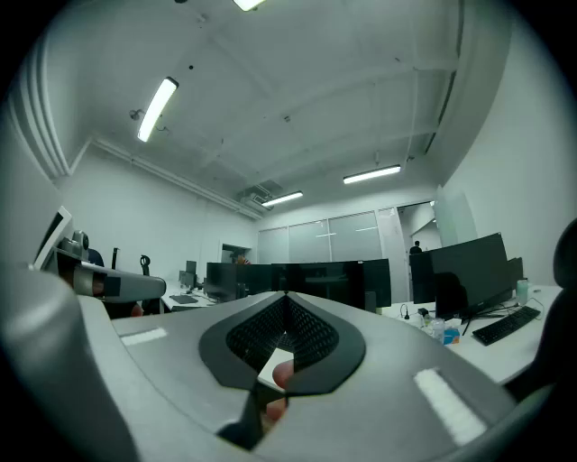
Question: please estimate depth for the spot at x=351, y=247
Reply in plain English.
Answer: In this image, the depth of the spot at x=351, y=247 is roughly 2.876m.

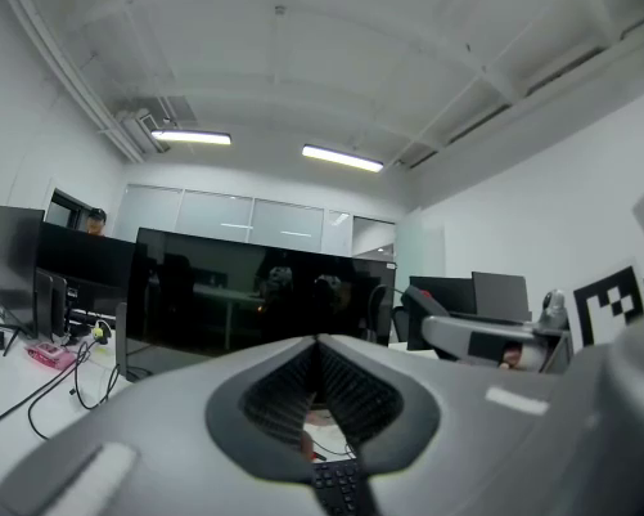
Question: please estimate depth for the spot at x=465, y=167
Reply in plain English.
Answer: In this image, the depth of the spot at x=465, y=167 is roughly 2.362m.

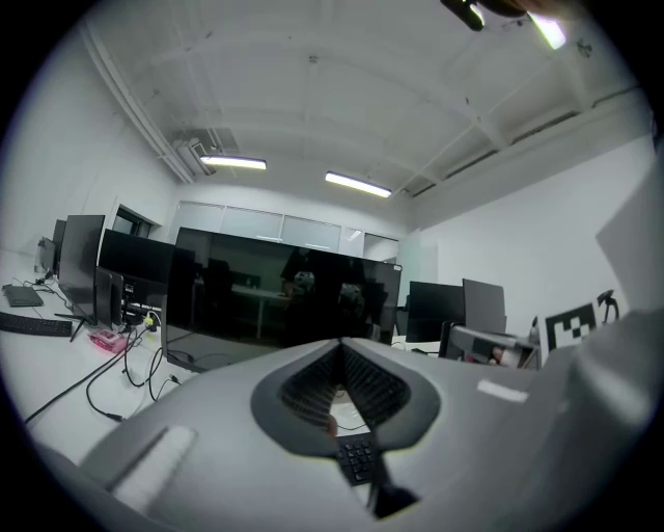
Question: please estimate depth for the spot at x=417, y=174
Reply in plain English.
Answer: In this image, the depth of the spot at x=417, y=174 is roughly 2.238m.

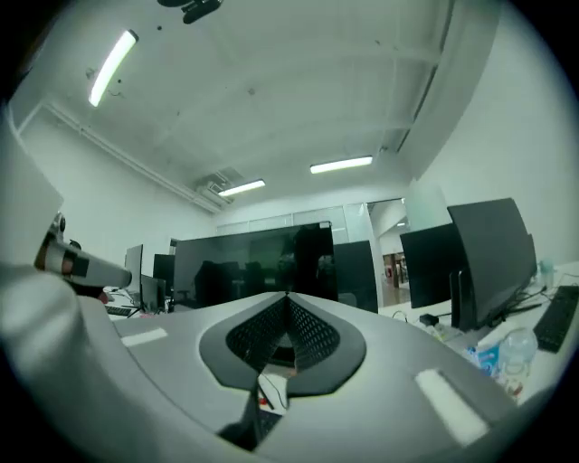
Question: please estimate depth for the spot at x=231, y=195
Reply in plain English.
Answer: In this image, the depth of the spot at x=231, y=195 is roughly 3.574m.

